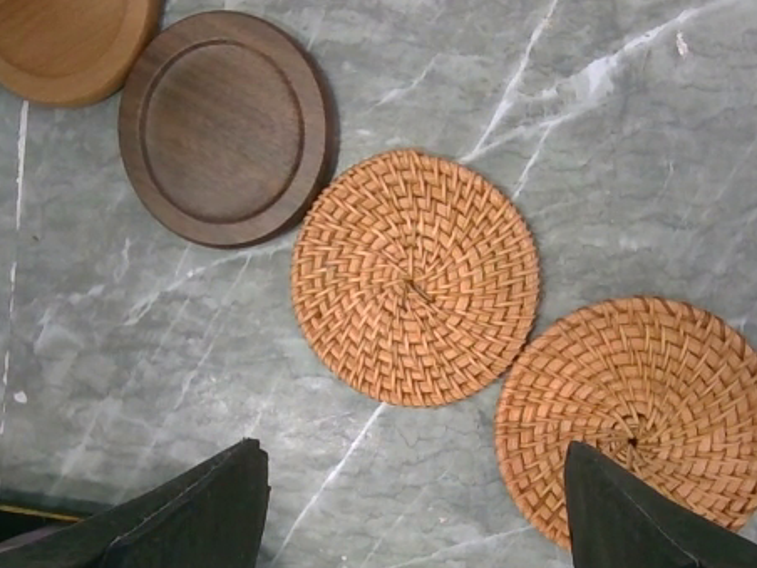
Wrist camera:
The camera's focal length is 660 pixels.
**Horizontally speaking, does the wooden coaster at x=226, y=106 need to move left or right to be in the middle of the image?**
Right.

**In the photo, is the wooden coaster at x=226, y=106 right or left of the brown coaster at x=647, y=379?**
Left.

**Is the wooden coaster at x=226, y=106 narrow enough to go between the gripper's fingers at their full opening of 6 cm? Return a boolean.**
False

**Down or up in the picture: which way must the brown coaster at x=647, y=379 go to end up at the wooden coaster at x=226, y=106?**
Up.

